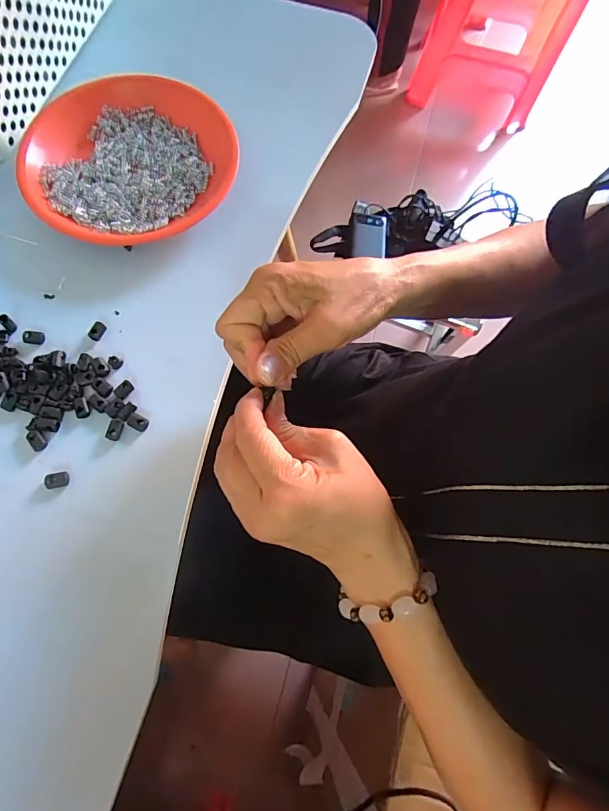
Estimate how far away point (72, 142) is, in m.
0.380
